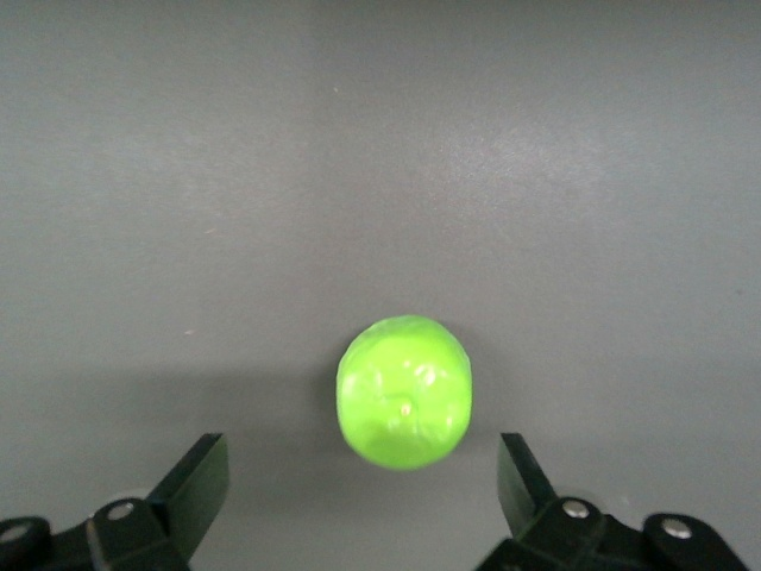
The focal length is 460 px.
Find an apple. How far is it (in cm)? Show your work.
Pixel: (404, 390)
Edge pixels: (335, 393), (472, 393)
Span in pixels = 472 − 335 = 137 px
Physical span ≈ 6.7 cm
Distance from the camera = focal length × physical span / span in pixels = 460 × 6.7 / 137 = 22.5 cm
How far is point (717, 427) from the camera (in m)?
0.28
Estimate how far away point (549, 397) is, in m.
0.28
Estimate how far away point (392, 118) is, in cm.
27.7
